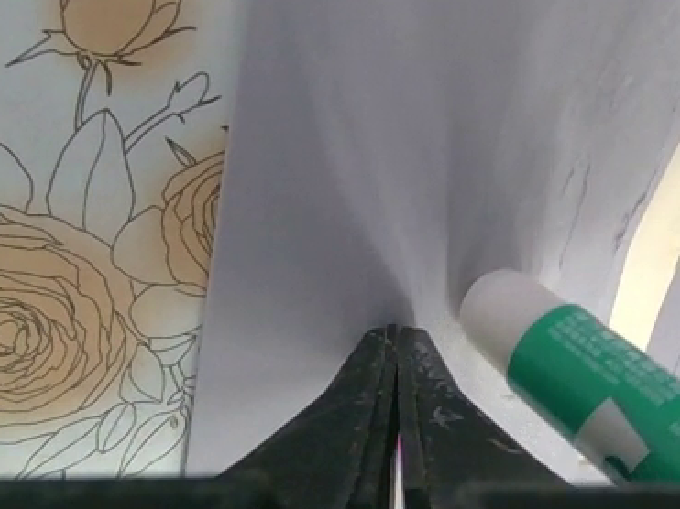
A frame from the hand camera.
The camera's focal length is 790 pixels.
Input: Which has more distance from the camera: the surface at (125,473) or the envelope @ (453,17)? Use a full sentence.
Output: Comparing the envelope @ (453,17) with the surface at (125,473), the object at greater depth is the surface at (125,473).
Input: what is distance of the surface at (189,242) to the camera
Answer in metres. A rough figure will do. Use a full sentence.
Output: Along the camera's viewing axis, the surface at (189,242) is 0.13 metres out.
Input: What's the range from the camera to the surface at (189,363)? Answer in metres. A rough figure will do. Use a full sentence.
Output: Seen from the camera, the surface at (189,363) lies at a depth of 0.14 metres.
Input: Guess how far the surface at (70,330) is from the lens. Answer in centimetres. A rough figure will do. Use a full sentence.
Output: From where the picture was taken, the surface at (70,330) is about 14 centimetres away.
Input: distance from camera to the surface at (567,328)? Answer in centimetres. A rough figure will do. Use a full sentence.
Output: The distance from the camera to the surface at (567,328) is 13 centimetres.
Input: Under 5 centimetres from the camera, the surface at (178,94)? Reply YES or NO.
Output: NO.
